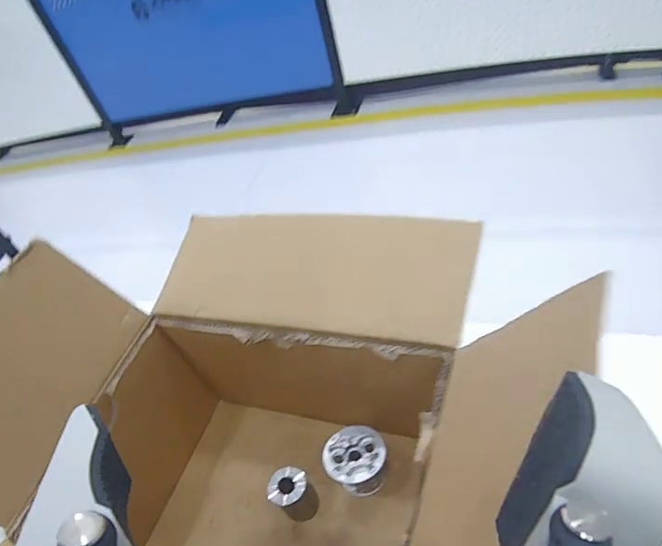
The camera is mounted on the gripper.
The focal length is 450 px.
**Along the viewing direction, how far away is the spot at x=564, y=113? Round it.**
The depth is 202 cm.

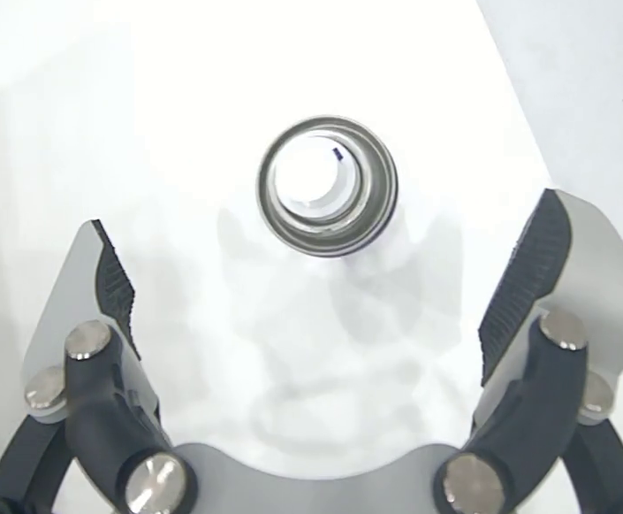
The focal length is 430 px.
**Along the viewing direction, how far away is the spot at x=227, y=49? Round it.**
The depth is 23 cm.

